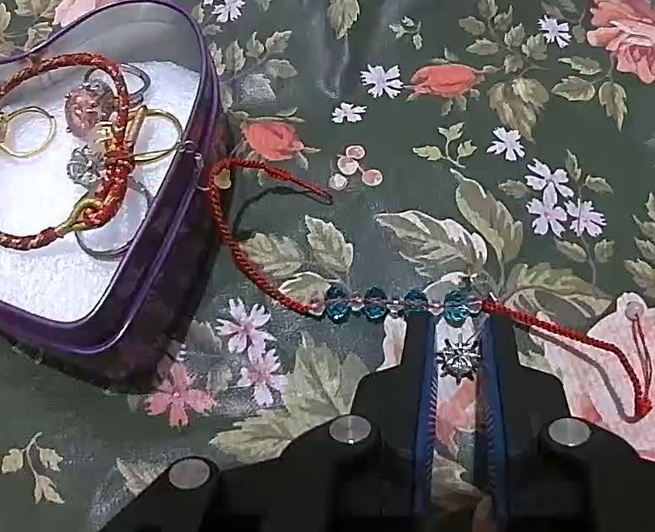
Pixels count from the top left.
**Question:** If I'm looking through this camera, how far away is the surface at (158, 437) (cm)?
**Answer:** About 11.4 cm

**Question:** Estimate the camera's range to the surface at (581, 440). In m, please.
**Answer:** About 0.071 m

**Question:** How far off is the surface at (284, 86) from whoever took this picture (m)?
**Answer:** About 0.165 m

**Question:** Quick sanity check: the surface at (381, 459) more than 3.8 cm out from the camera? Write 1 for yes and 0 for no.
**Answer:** 1

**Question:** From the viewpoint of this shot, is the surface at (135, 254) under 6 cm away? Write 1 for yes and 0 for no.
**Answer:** 0

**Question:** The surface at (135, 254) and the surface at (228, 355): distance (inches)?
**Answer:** About 1.4 in

